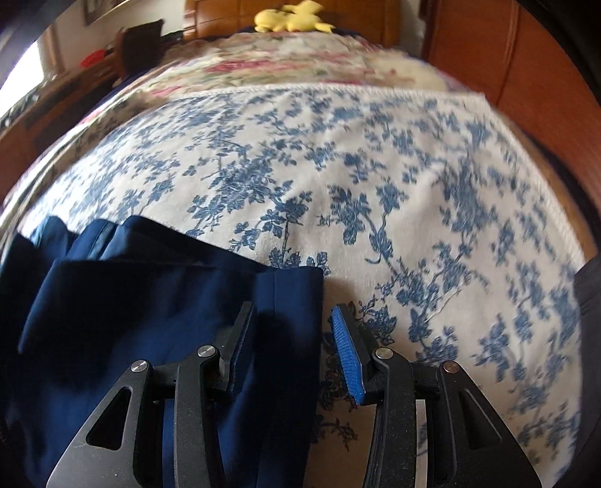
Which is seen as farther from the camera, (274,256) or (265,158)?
(265,158)

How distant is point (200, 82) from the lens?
1.511ft

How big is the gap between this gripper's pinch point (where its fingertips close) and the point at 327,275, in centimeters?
3.7

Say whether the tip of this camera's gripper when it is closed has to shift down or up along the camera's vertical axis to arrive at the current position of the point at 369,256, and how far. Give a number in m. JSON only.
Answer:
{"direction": "up", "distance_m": 0.031}

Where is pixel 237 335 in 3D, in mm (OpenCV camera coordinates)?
(-23, 35, 87)

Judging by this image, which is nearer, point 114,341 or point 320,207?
point 114,341

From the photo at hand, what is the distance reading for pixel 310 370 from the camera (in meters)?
0.109

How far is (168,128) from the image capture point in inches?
11.88

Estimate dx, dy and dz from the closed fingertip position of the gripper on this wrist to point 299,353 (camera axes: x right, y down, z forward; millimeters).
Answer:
(2, 19, -16)

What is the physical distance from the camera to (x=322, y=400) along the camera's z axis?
0.108m

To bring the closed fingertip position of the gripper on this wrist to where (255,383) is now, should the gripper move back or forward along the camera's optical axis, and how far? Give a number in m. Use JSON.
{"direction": "back", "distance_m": 0.026}

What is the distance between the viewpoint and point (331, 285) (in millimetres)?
149

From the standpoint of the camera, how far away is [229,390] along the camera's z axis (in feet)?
0.206

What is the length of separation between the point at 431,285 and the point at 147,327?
0.192 meters

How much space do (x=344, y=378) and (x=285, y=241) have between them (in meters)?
0.101

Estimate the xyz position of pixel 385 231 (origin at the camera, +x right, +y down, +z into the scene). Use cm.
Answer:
(7.2, -1.4, 17.1)

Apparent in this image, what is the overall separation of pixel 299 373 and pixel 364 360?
4.8cm

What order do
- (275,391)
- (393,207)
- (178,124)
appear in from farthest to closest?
(178,124)
(393,207)
(275,391)

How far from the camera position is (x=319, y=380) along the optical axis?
10.8 cm

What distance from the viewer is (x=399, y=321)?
0.134 meters

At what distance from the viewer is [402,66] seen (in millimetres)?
477

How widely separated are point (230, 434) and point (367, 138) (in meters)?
0.302

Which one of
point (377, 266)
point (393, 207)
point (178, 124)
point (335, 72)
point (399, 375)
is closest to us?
point (399, 375)

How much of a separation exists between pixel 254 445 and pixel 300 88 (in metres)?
0.485

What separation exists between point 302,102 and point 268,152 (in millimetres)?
161

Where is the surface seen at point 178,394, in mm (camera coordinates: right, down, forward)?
(-34, 44, 53)

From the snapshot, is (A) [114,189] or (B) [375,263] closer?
(B) [375,263]
